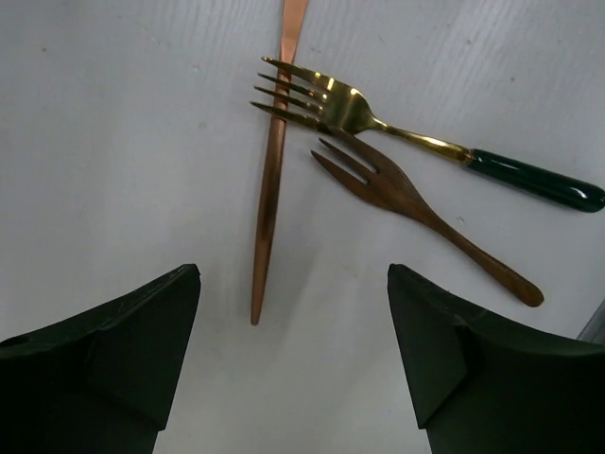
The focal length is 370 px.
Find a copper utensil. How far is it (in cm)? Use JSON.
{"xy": [388, 188], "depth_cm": 18.4}
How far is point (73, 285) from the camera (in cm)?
19.0
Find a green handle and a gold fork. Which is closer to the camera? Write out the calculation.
Green handle: at (572, 193), depth ≈ 19.0 cm
Gold fork: at (337, 104), depth ≈ 16.8 cm
Depths: 16.8 < 19.0
Closer to the camera: gold fork
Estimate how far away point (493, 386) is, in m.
0.066
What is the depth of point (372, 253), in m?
0.200
